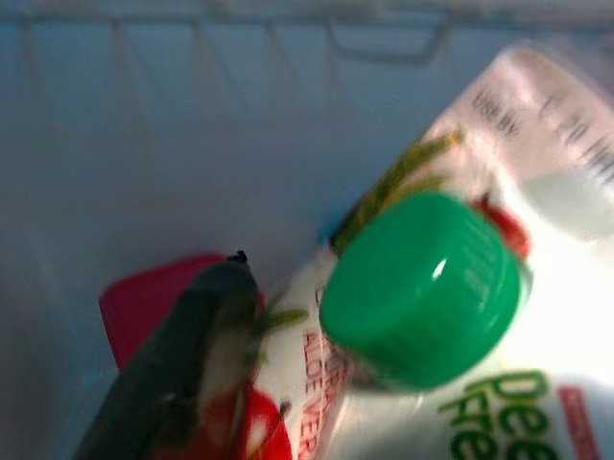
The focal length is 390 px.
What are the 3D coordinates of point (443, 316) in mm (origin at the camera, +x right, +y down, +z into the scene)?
(19, 12, 55)

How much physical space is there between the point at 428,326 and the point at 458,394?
1.5cm

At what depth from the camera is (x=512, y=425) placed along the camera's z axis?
57mm

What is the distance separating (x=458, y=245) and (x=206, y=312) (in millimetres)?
41

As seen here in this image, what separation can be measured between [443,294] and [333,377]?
28 mm

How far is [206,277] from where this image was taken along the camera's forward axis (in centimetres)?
7.5

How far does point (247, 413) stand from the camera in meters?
0.07

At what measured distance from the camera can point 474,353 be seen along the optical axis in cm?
5.6

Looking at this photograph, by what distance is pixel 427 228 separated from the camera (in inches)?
2.35

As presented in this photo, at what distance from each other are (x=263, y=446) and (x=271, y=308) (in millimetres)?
26

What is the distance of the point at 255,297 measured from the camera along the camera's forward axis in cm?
7.8

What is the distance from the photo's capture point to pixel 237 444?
0.213 ft

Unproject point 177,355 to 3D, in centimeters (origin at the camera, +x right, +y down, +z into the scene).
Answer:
(-2.0, 1.9, 5.9)

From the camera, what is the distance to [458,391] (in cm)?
6.1
